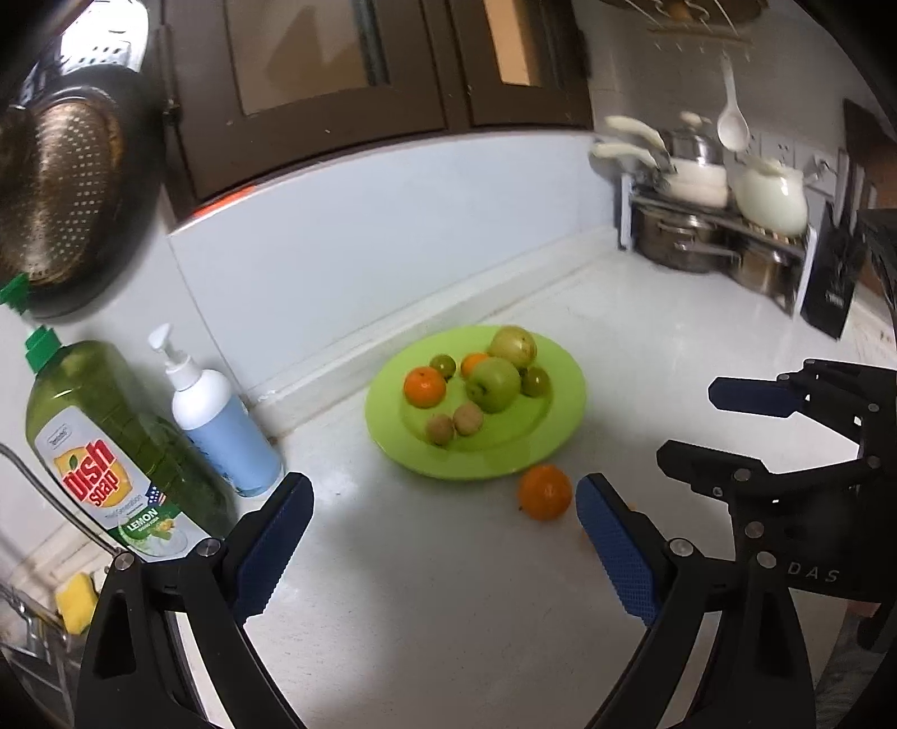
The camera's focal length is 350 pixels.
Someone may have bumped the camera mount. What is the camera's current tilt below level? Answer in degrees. 37 degrees.
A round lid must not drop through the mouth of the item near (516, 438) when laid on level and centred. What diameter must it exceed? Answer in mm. 196 millimetres.
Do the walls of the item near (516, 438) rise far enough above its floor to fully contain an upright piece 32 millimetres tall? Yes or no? No.
